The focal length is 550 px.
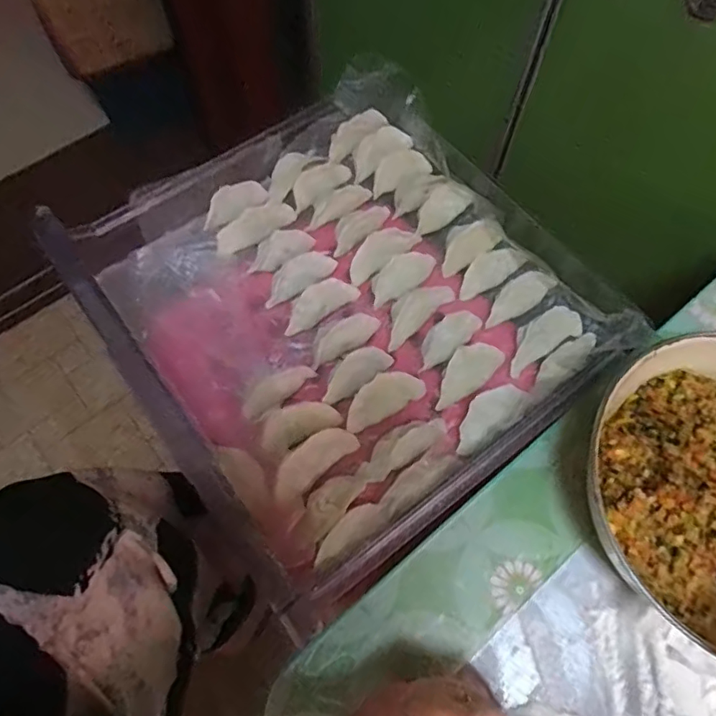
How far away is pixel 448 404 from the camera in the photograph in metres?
0.460

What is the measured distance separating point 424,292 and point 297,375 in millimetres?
137

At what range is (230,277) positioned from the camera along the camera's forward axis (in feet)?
1.712

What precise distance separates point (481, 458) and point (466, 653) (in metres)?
0.132

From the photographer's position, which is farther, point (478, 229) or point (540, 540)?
point (478, 229)

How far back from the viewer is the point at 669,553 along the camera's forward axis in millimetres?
337

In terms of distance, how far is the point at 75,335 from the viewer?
1.005m

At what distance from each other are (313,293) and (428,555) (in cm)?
23.7

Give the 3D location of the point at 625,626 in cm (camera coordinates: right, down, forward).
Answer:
(18.1, 18.2, 37.1)

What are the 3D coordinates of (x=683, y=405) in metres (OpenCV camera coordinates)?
(0.221, 0.033, 0.372)

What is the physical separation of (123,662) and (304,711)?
124 millimetres

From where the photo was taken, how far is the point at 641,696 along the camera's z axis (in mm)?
354

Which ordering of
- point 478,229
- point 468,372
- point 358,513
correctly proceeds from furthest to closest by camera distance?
point 478,229
point 468,372
point 358,513

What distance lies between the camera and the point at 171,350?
472 mm

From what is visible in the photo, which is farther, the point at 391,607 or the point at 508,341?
the point at 508,341

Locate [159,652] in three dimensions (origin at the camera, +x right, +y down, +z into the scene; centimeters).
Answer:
(-11.6, 17.3, 32.1)

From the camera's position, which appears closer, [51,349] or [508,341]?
[508,341]

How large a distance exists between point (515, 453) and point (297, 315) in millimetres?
217

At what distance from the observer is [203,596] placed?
1.403 ft

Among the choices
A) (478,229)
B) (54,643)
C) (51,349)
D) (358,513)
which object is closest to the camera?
(54,643)

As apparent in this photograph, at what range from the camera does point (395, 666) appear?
0.363 meters

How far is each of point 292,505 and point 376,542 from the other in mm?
74

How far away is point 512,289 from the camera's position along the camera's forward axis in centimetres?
49.7
